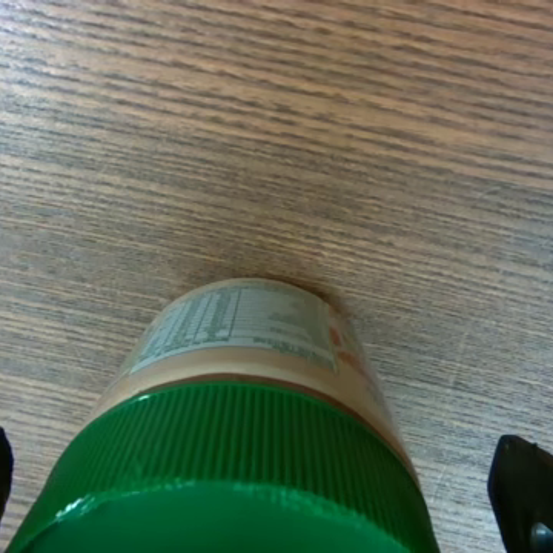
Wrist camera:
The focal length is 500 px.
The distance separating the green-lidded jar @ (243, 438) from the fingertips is 3.4 centimeters.
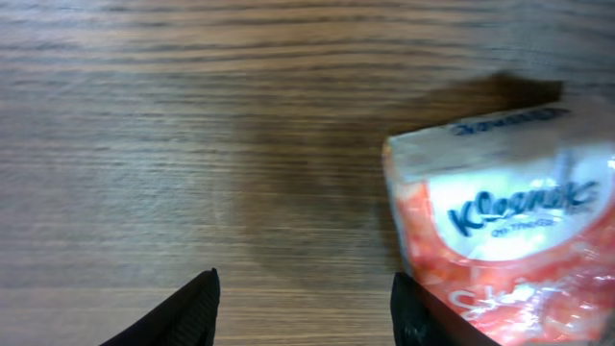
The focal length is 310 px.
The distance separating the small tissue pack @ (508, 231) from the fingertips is 5.8 centimeters.
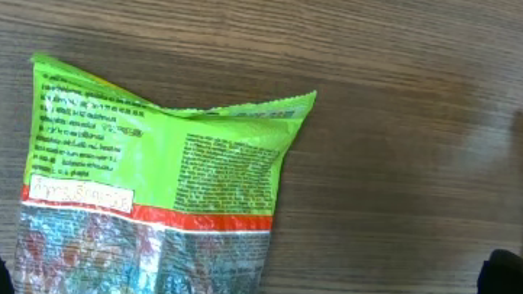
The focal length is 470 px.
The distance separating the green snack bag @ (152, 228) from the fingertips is 14.6 centimeters.
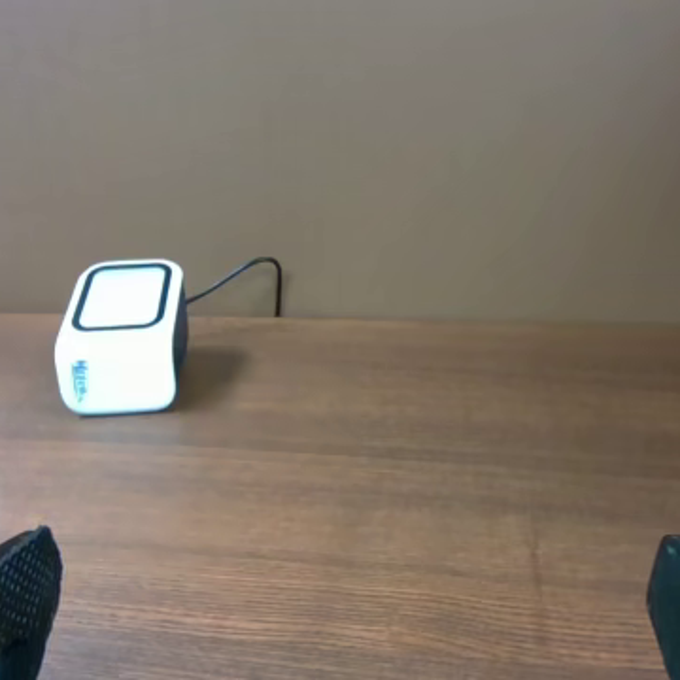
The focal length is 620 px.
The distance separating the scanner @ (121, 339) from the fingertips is 41.2 centimeters.
